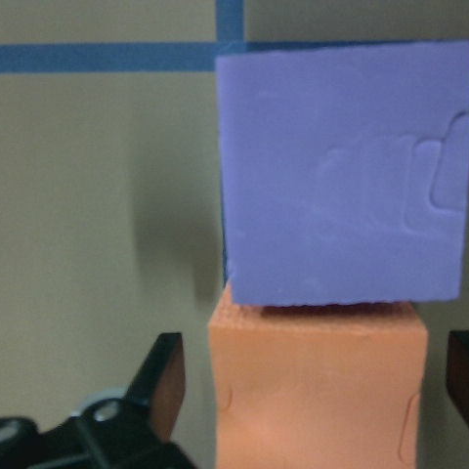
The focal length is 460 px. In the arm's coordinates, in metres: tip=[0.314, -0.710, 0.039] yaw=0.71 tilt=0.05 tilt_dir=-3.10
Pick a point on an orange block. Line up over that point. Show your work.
Orange block: pixel (319, 391)
Where the gripper would land: (315, 343)
Offset right in the image ≈ 0.001 m
Offset up in the image ≈ 0.001 m
Image right, in the arm's axes = (cos(yaw), sin(yaw)) = (cos(0.71), sin(0.71)) = (0.758, 0.652)
Image up, in the arm's axes = (-sin(yaw), cos(yaw)) = (-0.652, 0.758)
Move = offset right · image right + offset up · image up = 0.001 · (0.758, 0.652) + 0.001 · (-0.652, 0.758) = (0.000, 0.001) m
New position = tip + move = (0.314, -0.710) + (0.000, 0.001) = (0.314, -0.709) m
Length of the move = √(0.000² + 0.001²) = 0.001 m
Already lined up (within 0.02 m)? 0.001 < 0.02, so yes
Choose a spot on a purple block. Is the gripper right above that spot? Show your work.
Purple block: pixel (348, 176)
Where the gripper would land: (315, 343)
Offset right in the image ≈ 0.008 m
Offset up in the image ≈ 0.059 m
Image right, in the arm's axes = (cos(yaw), sin(yaw)) = (cos(0.71), sin(0.71)) = (0.758, 0.652)
Image up, in the arm's axes = (-sin(yaw), cos(yaw)) = (-0.652, 0.758)
Move = offset right · image right + offset up · image up = 0.008 · (0.758, 0.652) + 0.059 · (-0.652, 0.758) = (-0.032, 0.050) m
New position = tip + move = (0.314, -0.710) + (-0.032, 0.050) = (0.282, -0.660) m
Length of the move = √((-0.032)² + 0.050²) = 0.059 m
Lined up (within 0.02 m)? 0.059 ≥ 0.02, so no
